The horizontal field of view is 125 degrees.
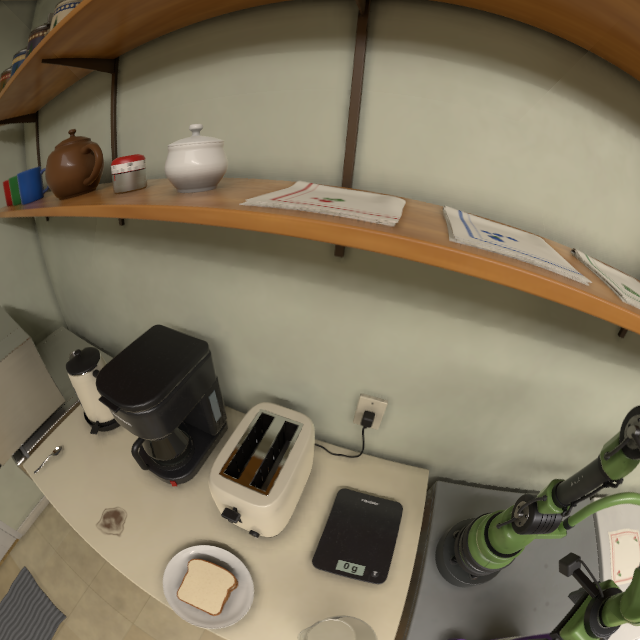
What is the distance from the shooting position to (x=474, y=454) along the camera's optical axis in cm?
64.2

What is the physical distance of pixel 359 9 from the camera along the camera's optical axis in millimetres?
245

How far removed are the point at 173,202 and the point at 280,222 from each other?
14.5 cm

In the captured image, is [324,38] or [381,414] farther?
[381,414]

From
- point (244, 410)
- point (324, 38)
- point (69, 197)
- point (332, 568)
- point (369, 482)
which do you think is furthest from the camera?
point (244, 410)

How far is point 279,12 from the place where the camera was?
289mm

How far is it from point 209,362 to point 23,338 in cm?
64.2

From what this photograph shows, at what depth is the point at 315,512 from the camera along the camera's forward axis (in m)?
0.60

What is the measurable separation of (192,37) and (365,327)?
0.68m

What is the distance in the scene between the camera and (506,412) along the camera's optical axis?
0.55m

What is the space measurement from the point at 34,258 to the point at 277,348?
1.26m

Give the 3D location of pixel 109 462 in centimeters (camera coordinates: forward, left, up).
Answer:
(60.5, 58.8, -39.8)

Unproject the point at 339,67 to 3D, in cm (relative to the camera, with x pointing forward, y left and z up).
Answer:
(32.8, -3.0, 38.2)

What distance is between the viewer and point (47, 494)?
1.491 feet

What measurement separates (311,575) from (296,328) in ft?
1.81

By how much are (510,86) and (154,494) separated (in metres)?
1.08

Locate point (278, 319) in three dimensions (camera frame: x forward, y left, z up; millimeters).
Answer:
(616, 88, 1)

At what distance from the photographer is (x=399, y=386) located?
1.980ft

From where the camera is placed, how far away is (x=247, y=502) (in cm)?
44.0

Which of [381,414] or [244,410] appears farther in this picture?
[244,410]

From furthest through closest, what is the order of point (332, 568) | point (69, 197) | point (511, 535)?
point (332, 568) > point (69, 197) > point (511, 535)

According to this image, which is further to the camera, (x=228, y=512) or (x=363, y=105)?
(x=228, y=512)

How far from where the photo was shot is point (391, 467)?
71.2 cm
